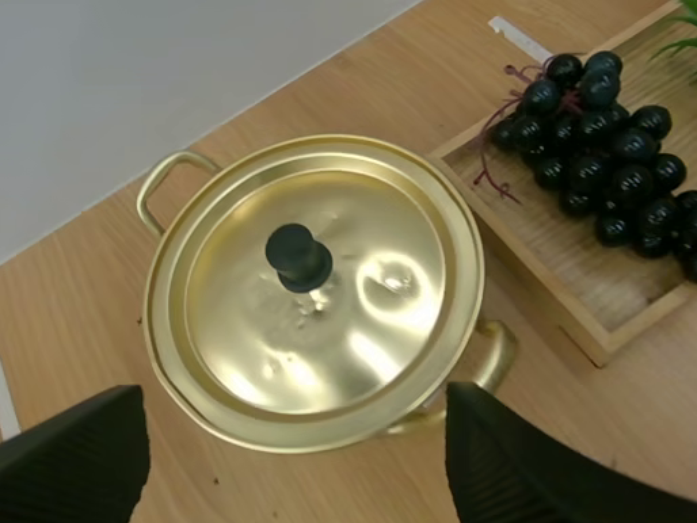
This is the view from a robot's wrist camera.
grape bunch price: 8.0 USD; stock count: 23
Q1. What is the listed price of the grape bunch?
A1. 8.0 USD

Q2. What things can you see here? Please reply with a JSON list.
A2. ["gold pot with lid", "bunch of dark grapes", "wooden tray", "wooden table", "black gripper fingers"]

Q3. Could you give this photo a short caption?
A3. Gold pot beside dark grapes

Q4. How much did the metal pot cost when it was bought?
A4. The photo can't tell me what the pot cost.

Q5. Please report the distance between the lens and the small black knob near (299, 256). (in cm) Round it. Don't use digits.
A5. Twenty-three centimetres

